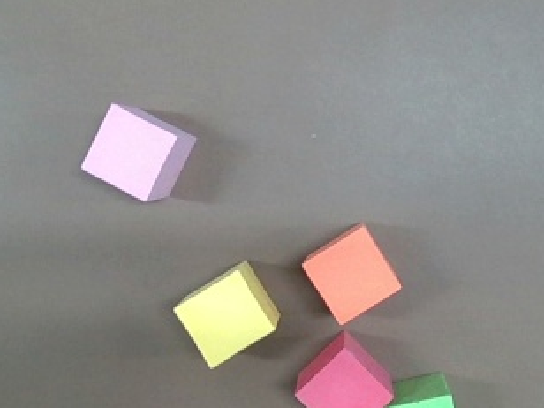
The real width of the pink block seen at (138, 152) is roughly 75 mm.
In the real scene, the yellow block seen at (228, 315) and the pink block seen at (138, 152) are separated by 150 mm, point to point.
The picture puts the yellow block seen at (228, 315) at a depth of 561 mm.
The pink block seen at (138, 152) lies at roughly 547 mm from the camera.
